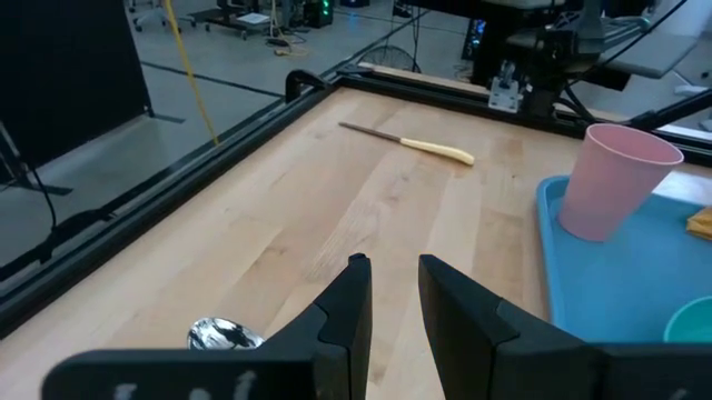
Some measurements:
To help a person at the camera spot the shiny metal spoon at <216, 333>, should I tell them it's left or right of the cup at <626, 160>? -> left
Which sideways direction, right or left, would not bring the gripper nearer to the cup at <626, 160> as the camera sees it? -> left
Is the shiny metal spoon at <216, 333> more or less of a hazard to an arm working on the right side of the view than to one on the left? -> less
